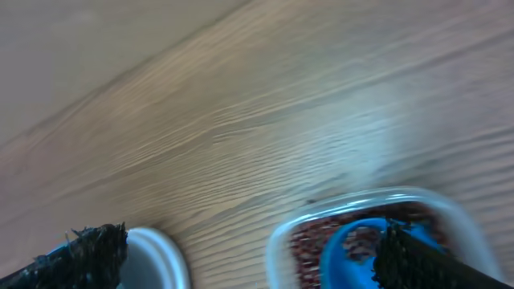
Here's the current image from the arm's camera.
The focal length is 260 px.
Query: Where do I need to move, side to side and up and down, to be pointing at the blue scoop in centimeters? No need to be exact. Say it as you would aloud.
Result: Right by eight centimetres and down by twelve centimetres.
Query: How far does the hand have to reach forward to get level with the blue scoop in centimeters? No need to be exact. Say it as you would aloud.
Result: Eight centimetres.
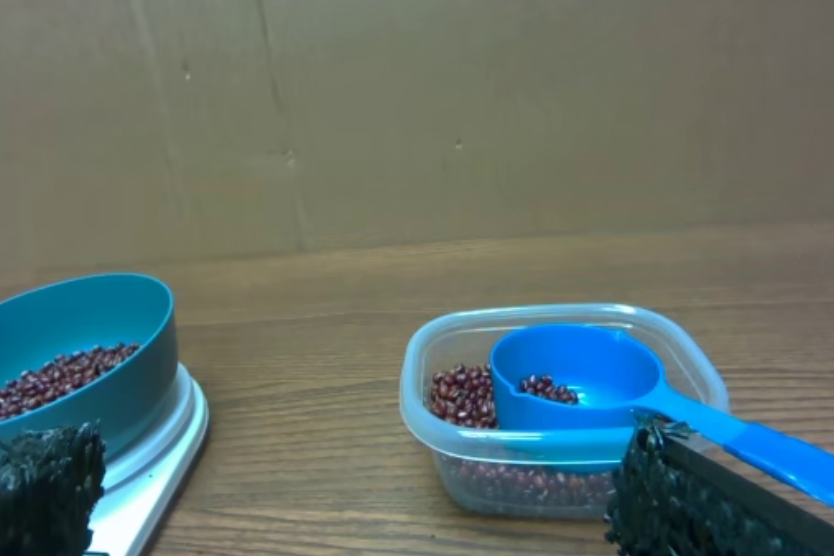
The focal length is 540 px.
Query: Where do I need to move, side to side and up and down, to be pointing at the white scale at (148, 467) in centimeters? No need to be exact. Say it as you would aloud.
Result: Left by thirteen centimetres and down by eighteen centimetres.
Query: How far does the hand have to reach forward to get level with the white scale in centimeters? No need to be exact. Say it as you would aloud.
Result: Seventeen centimetres.
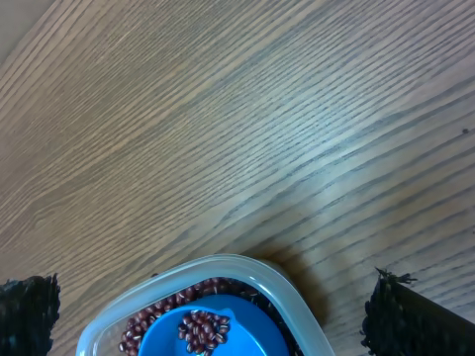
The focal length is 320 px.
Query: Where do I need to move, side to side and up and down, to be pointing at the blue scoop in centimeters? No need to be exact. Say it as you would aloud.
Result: Right by two centimetres and down by eight centimetres.
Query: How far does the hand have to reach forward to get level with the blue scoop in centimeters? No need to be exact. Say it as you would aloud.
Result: Five centimetres.
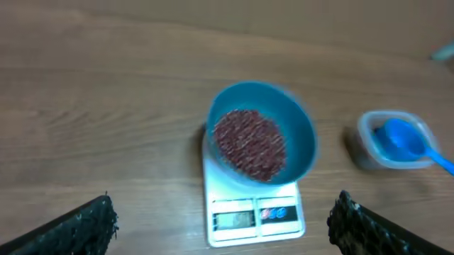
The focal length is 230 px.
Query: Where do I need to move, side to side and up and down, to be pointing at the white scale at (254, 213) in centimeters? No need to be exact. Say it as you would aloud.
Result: Right by four centimetres and down by twenty centimetres.
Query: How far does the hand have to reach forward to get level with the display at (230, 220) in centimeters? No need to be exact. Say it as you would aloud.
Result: Seventeen centimetres.
